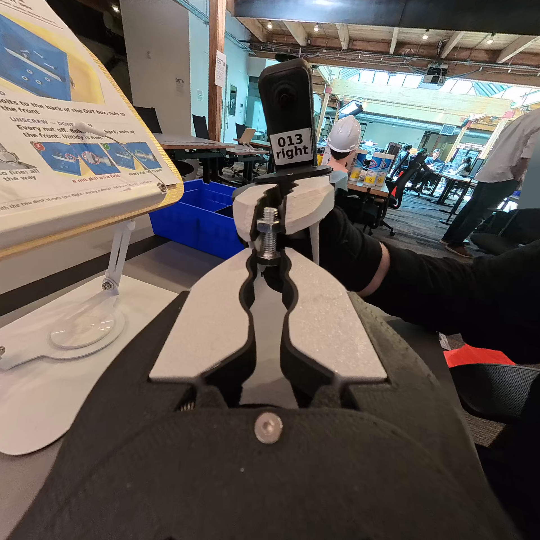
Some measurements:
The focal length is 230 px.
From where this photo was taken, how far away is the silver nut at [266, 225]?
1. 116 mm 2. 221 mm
1
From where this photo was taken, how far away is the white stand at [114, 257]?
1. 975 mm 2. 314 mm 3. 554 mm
2
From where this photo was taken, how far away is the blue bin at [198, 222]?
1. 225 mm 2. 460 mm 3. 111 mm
2
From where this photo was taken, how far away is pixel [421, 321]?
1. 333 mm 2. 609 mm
1
